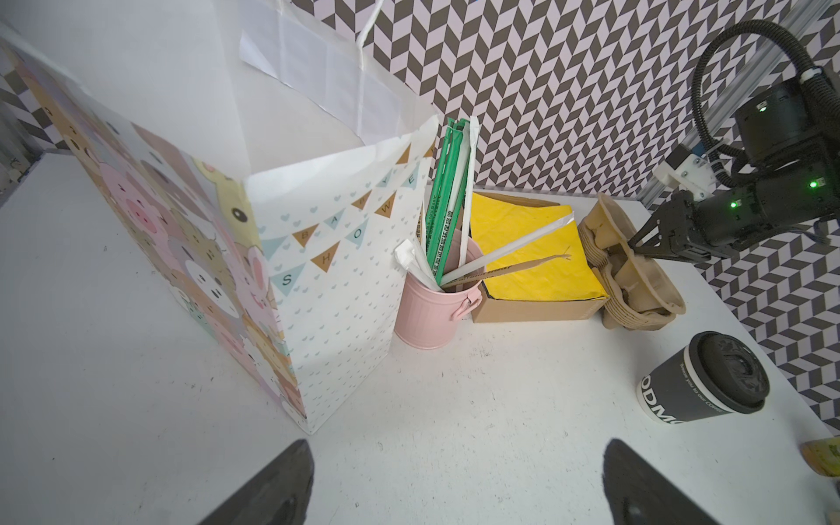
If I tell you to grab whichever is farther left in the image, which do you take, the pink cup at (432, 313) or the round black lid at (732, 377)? The pink cup
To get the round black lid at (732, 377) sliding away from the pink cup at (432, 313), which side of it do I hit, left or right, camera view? Left
